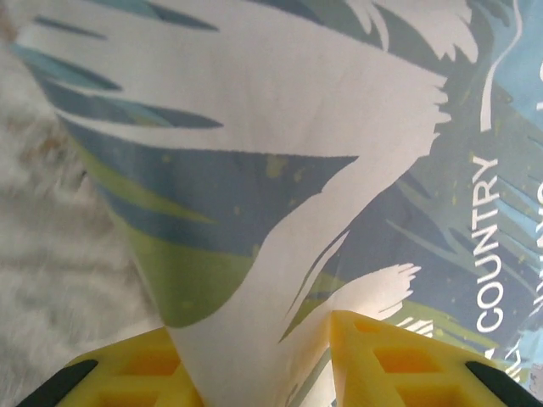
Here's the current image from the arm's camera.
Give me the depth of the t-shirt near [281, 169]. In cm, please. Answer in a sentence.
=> The estimated depth of the t-shirt near [281, 169] from the camera is 9.4 cm.
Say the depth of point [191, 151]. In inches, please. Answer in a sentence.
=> Point [191, 151] lies at roughly 3.1 in from the camera.
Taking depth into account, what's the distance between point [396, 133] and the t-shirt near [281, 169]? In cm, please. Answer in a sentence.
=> The Euclidean distance from point [396, 133] to the t-shirt near [281, 169] measures 4.6 cm.
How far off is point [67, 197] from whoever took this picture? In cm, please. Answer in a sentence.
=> The z-distance from the camera to point [67, 197] is 7.6 cm.
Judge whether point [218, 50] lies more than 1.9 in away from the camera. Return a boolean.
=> True
